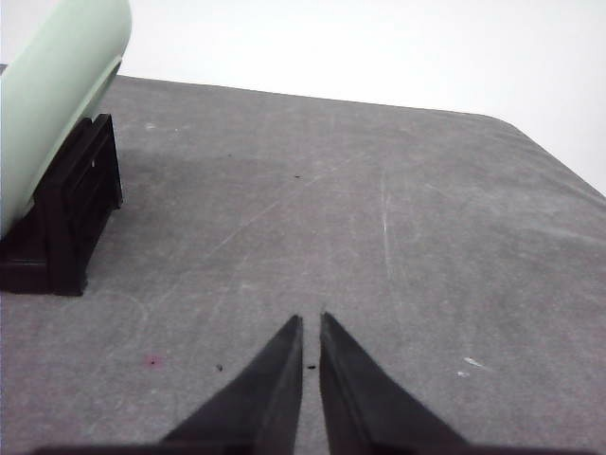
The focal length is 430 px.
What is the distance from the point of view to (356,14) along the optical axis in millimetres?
627

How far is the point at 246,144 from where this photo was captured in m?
0.503

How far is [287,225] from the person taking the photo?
37.4cm

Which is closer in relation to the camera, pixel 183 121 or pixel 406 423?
pixel 406 423

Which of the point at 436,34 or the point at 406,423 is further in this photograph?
the point at 436,34

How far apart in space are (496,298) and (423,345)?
8.8 centimetres

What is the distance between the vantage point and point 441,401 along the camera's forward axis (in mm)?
244

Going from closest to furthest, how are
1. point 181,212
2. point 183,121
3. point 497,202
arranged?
point 181,212 → point 497,202 → point 183,121

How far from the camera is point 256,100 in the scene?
64.6 centimetres

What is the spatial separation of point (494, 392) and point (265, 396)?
22.0 cm

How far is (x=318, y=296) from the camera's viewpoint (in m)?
0.303

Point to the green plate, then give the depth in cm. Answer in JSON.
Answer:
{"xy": [57, 95], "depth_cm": 20.0}

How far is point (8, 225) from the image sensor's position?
0.229 meters

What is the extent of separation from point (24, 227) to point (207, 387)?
15.6cm

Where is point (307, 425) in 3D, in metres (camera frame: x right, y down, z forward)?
(-0.002, 0.102, 0.221)

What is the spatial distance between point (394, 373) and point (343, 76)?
20.82 inches

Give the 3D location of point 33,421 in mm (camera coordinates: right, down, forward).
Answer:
(-132, 93, 203)

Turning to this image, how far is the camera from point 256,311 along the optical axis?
283 mm
